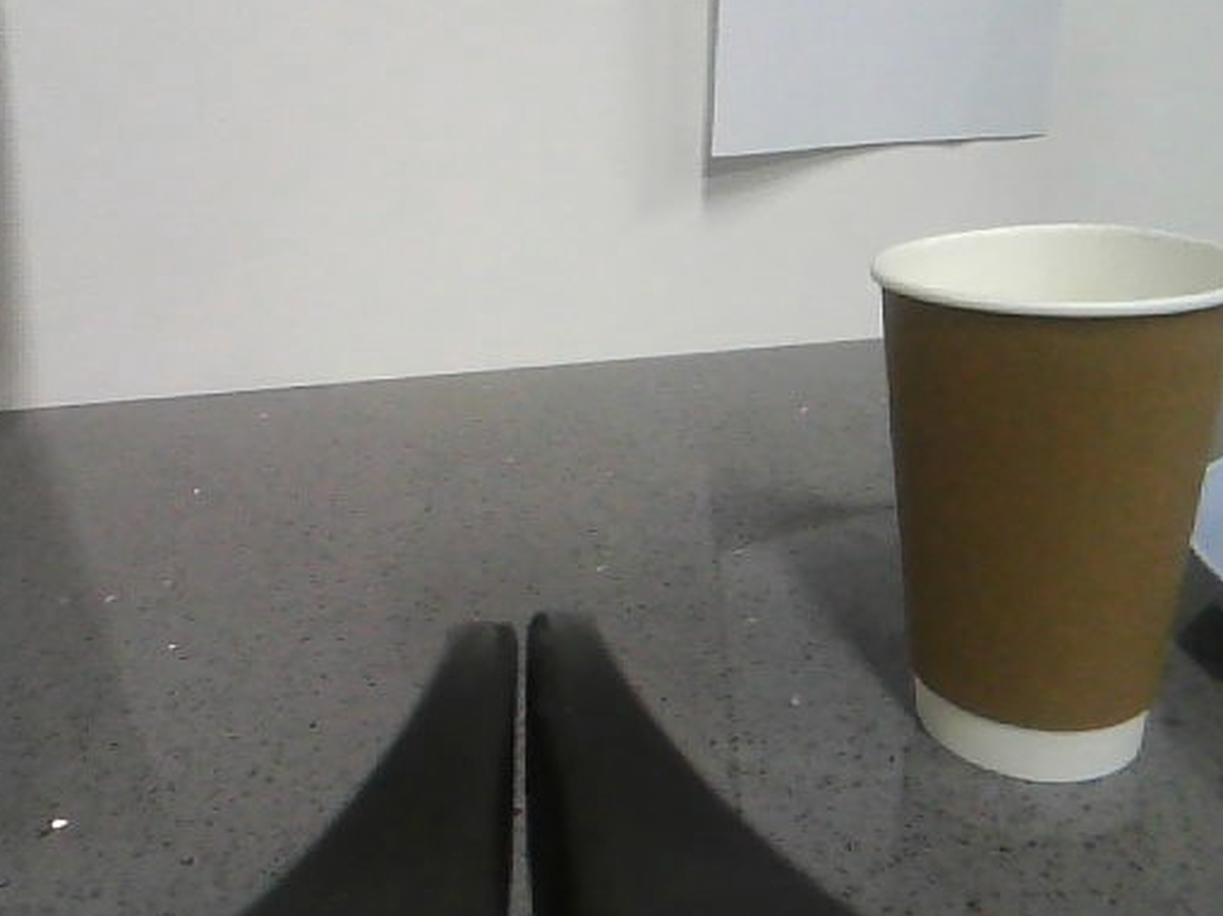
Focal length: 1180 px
The longest measurement of the cup is around 15.2 centimetres.
Looking through the camera, the cup is about 28.3 centimetres away.
